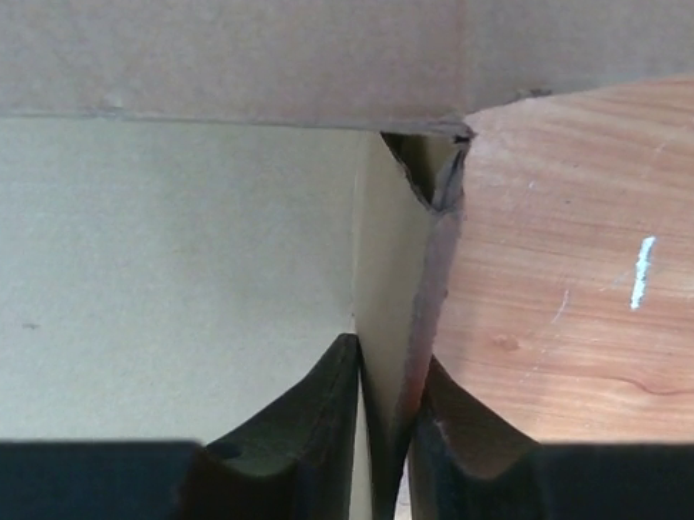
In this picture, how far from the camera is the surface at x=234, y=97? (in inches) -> 5.5 in.
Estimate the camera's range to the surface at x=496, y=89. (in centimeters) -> 13.5 cm.
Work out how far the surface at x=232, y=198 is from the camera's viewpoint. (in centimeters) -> 16.0 cm.
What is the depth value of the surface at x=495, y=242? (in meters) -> 0.163 m.
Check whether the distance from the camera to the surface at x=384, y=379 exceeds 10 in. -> No.
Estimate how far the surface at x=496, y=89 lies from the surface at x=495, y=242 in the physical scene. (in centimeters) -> 4.7 cm.
